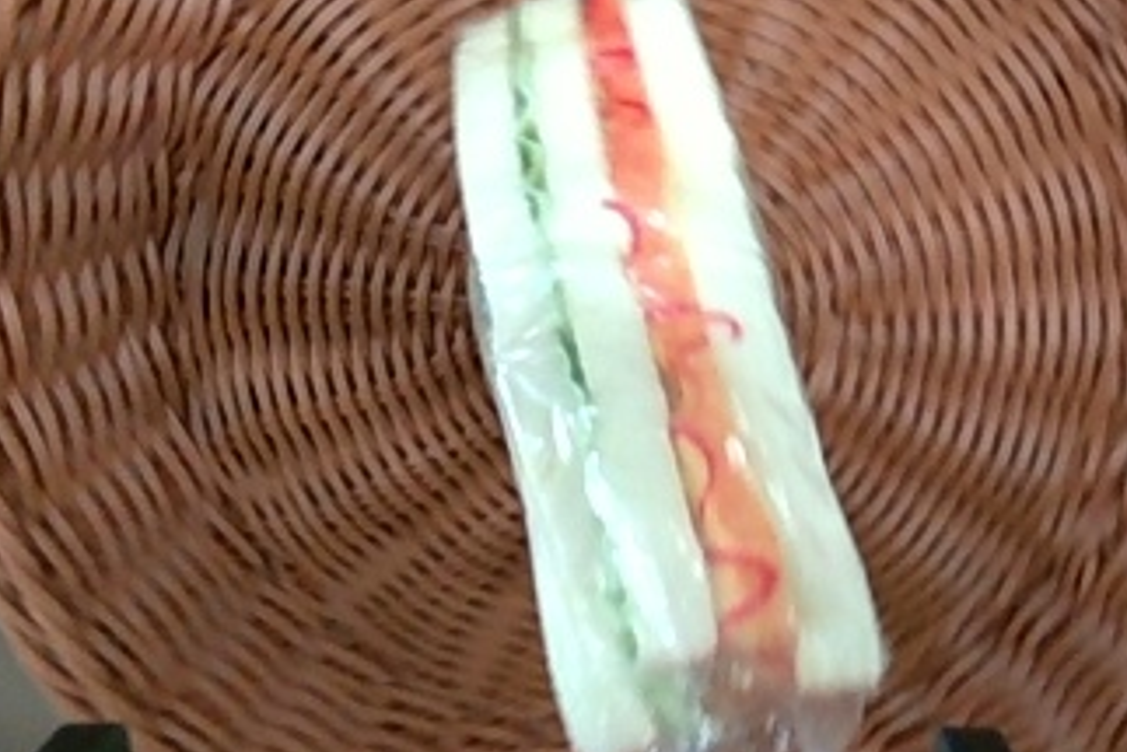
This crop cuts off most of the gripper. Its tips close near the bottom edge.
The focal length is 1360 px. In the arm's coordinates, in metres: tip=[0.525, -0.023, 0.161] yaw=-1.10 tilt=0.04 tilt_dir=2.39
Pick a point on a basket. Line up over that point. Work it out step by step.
Basket: pixel (215, 299)
Going straight down, the gripper lands at: (574, 596)
Error right in the picture ≈ -0.087 m
Error up in the picture ≈ 0.031 m
Picture right, in the arm's axes = (cos(yaw), sin(yaw)) = (cos(-1.10), sin(-1.10)) = (0.454, -0.891)
Picture up, in the arm's axes = (-sin(yaw), cos(yaw)) = (0.891, 0.454)
Move = error right * picture right + error up * picture up = -0.087 * (0.454, -0.891) + 0.031 * (0.891, 0.454) = (-0.012, 0.092) m
Target = tip + move = (0.525, -0.023) + (-0.012, 0.092) = (0.513, 0.069) m
Distance to move = sqrt((-0.012)^2 + 0.092^2) = 0.093 m
Lined up before moving (within 0.02 m)? 0.093 >= 0.02, so no
